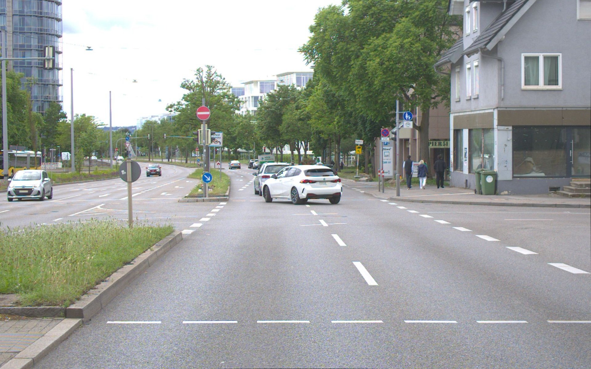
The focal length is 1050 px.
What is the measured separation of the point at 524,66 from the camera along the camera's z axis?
4353cm

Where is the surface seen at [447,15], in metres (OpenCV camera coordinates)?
(8.56, -9.17, 58.72)

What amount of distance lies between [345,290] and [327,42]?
51493mm

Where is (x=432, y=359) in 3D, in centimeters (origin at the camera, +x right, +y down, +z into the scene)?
(109, 140, 828)

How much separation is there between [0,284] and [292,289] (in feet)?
11.3

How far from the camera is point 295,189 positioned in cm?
3983

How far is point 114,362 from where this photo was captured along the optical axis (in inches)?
318

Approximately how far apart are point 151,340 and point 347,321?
217cm

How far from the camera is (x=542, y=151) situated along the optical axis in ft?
167

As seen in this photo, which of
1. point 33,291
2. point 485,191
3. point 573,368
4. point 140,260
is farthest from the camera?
point 485,191

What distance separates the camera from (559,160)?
43.9 metres

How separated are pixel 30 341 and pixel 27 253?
16.0 feet

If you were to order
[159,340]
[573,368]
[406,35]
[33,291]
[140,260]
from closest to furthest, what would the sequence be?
1. [573,368]
2. [159,340]
3. [33,291]
4. [140,260]
5. [406,35]

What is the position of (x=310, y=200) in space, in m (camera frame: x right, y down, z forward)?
(0.60, 0.72, 38.79)

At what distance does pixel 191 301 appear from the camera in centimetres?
1159

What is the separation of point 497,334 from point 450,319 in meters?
0.92

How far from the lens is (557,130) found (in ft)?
166

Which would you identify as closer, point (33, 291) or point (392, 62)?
point (33, 291)

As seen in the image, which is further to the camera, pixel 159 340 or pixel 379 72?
pixel 379 72

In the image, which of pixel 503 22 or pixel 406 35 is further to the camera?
pixel 406 35

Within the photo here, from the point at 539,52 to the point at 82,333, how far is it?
3683 centimetres

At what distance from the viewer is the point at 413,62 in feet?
190

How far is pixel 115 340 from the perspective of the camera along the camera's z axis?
909cm
